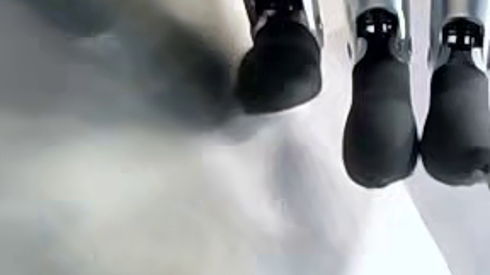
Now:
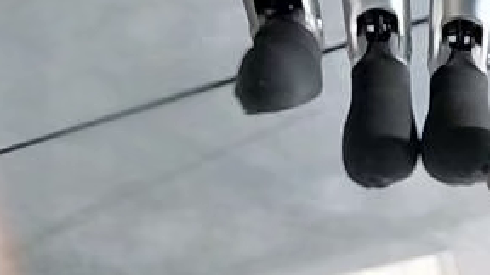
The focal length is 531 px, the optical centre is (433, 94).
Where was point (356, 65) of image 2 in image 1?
on the gripper
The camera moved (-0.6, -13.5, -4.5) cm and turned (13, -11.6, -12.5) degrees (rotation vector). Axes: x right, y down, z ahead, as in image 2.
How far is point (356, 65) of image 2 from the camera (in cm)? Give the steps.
Same point in image 1: it moves with the camera, so can't triangulate
Depth by eye ≈ 15.0 cm
